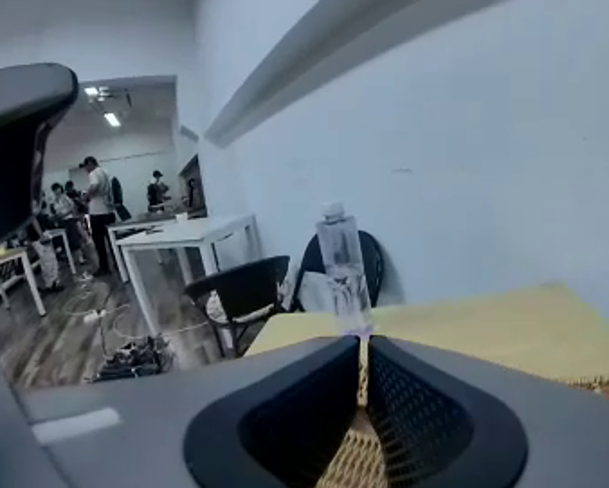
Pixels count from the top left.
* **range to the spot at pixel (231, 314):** 1.220 meters
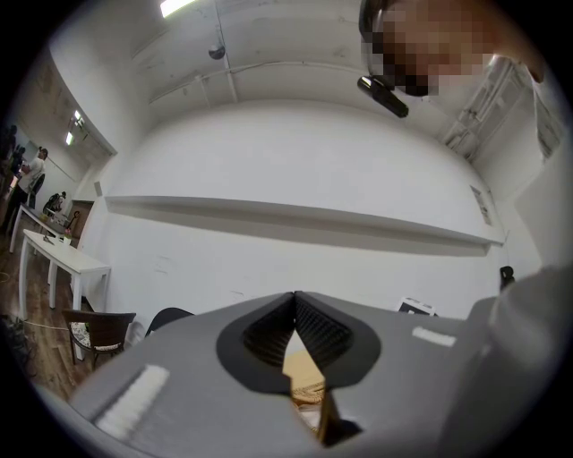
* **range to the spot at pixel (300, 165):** 0.813 meters
